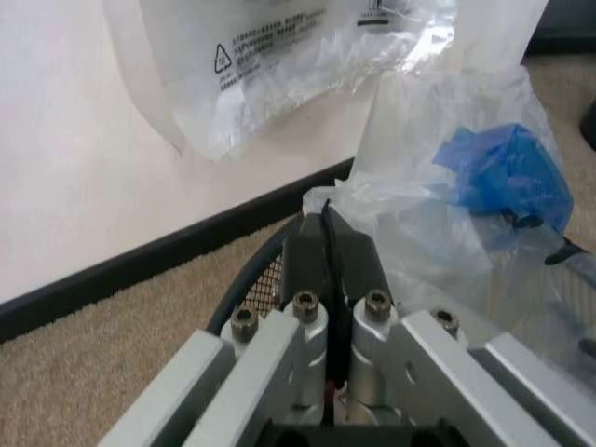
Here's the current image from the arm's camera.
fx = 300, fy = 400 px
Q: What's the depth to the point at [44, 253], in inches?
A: 14.0 inches.
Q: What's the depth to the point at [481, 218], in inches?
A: 6.0 inches.
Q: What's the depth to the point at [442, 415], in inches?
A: 2.6 inches.
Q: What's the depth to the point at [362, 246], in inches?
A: 4.3 inches.
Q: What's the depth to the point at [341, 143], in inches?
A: 19.0 inches.
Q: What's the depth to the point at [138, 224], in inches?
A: 15.5 inches.
